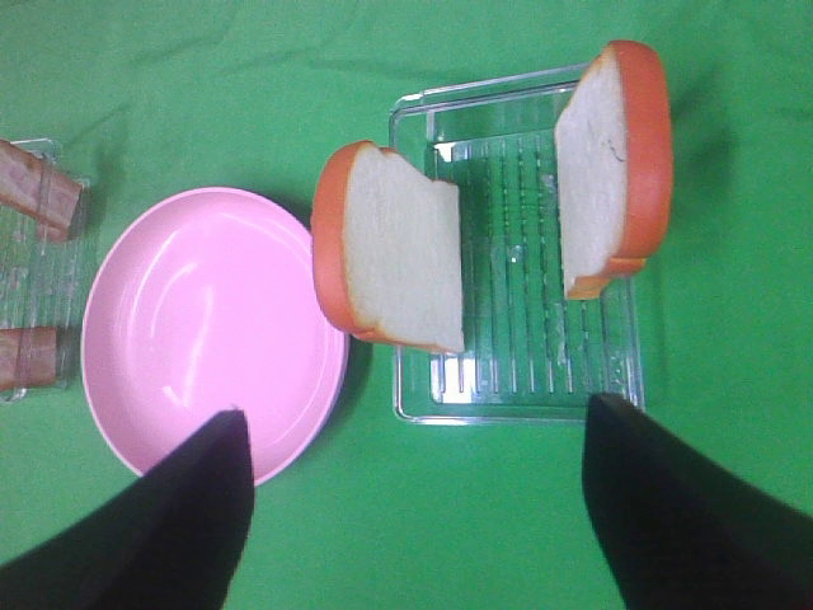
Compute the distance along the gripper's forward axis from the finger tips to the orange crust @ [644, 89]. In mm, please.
Approx. 173 millimeters.

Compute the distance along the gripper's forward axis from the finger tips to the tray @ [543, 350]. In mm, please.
Approx. 244 millimeters.

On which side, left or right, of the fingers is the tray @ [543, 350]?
For the tray @ [543, 350], it's right.

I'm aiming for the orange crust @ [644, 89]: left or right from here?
From what I can see, right.

